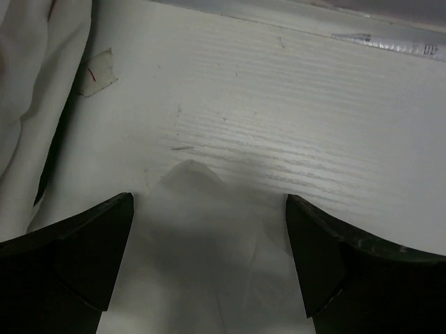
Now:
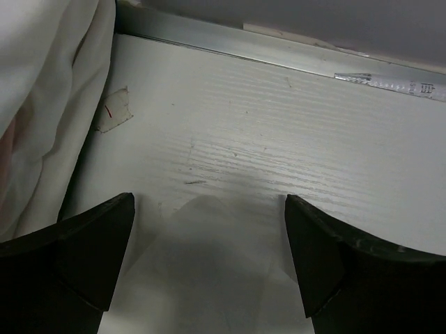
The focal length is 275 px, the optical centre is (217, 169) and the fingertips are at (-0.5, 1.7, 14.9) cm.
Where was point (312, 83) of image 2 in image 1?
[307, 43]
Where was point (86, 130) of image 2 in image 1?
[66, 94]
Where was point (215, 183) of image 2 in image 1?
[202, 149]
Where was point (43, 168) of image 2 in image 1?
[21, 129]
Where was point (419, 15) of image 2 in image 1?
out of view
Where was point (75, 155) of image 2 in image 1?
[56, 118]
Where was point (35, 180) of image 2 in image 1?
[13, 142]
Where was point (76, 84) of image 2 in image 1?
[53, 42]
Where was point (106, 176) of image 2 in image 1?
[91, 142]
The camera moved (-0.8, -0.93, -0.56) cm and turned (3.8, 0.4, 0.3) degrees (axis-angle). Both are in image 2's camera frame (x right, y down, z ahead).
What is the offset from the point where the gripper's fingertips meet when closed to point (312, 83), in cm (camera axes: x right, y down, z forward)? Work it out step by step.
Same point in image 1: (307, 43)
Lens distortion: small
Without the rotation = (307, 43) rotated by (-3.8, -0.4, -0.3) degrees = (302, 64)
Disparity in y = 64 − 83 = -19 px
Pixels from centre = 64 − 169 = -105 px
Depth = (focal length × move down − pixels from centre × move ahead) / disparity = (275 × (-0.93) − (-105) × (-0.56)) / (-19) = (-255.75 − 58.8) / (-19) = -314.55 / (-19) = 16.6 cm
Right of the camera = (x − centre x) × depth / focal length = (312 − 217) × 16.6 / 275 = 5.7 cm
Down from the camera = (y − centre y) × depth / focal length = (83 − 169) × 16.6 / 275 = -5.2 cm
Offset = (right, down, depth) − fingertips = (5.7, -5.2, 16.6) − (-0.5, 1.7, 14.9) = (6.2, -6.9, 1.7) cm
Would closing now pinch that exact spot? no
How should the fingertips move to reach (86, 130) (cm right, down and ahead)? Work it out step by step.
Same point in image 1: (66, 94)
Lens distortion: small
Without the rotation = (66, 94) rotated by (-3.8, -0.4, -0.3) degrees = (66, 114)
Disparity in x = 66 − 86 = -20 px
Pixels from centre = 66 − 217 = -151 px
Depth = (focal length × move right − pixels from centre × move ahead) / disparity = (275 × (-0.8) − (-151) × (-0.56)) / (-20) = (-220 − 84.56) / (-20) = -304.56 / (-20) = 15.2 cm
Right of the camera ≈ -7.4 cm
Down from the camera ≈ -2.2 cm
Offset = (right, down, depth) − fingertips = (-7.4, -2.2, 15.2) − (-0.5, 1.7, 14.9) = (-6.9, -3.9, 0.3) cm
Would closing now pinch that exact spot? no
